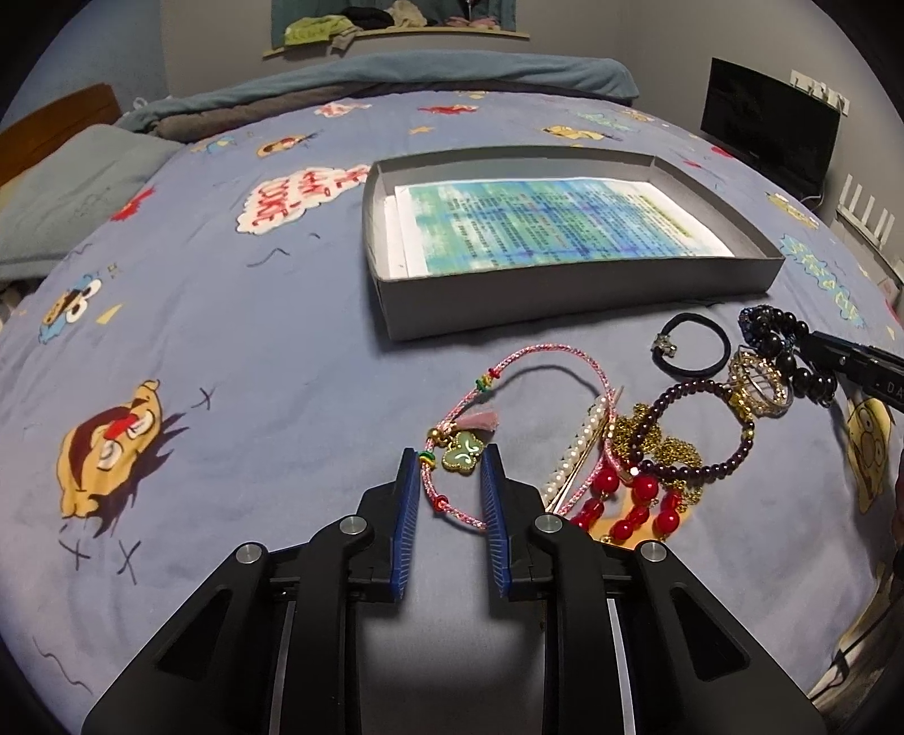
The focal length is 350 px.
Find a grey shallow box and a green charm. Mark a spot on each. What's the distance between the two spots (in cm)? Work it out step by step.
Grey shallow box: pixel (416, 307), depth ≈ 14.8 cm
Green charm: pixel (463, 453), depth ≈ 12.2 cm
Offset in the image plane ≈ 6.0 cm
Depth offset = 14.8 − 12.2 = 2.6 cm
Total distance = √(offset in the image plane² + depth offset²) = √(6.0² + 2.6²) = 6.5 cm
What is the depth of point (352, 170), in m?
0.32
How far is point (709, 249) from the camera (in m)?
0.22
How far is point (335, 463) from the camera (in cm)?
12.2
